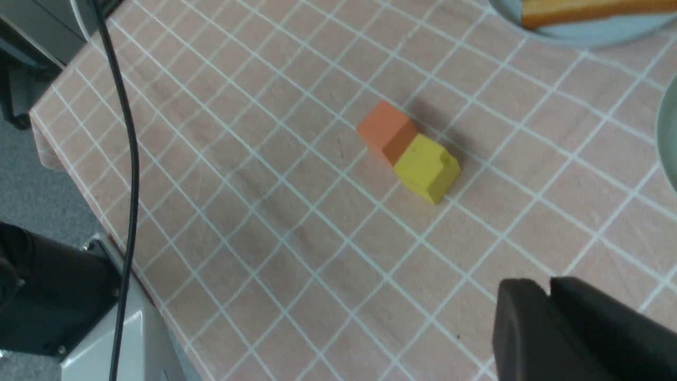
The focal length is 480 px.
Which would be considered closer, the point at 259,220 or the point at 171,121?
the point at 259,220

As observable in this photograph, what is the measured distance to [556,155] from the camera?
36.5 centimetres

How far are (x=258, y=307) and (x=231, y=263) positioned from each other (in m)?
0.054

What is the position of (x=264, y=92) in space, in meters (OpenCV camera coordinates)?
(-0.090, -0.113, 0.510)

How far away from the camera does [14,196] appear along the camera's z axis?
1.755m

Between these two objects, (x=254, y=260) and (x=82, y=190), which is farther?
(x=82, y=190)

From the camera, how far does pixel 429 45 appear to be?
1.481ft

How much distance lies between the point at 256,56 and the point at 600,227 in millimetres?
386

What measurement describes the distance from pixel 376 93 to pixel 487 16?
0.122 m

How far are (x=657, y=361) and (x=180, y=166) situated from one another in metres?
0.497

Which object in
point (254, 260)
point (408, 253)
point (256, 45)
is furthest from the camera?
point (256, 45)

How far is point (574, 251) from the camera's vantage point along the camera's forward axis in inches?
13.17

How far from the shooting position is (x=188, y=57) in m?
0.580

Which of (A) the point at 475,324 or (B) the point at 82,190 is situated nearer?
(A) the point at 475,324

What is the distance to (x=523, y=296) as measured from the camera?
9.7 centimetres

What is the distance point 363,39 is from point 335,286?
25.2 cm

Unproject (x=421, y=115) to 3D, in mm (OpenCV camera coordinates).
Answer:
(64, -74, 424)

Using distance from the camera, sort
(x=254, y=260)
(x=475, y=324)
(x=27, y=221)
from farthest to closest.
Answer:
1. (x=27, y=221)
2. (x=254, y=260)
3. (x=475, y=324)

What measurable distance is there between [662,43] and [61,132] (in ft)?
2.162

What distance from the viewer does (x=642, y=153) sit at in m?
0.343

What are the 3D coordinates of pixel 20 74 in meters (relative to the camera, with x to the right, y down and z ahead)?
(-1.362, -0.518, 1.991)

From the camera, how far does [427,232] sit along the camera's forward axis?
14.94 inches

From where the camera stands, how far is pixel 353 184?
1.386 ft
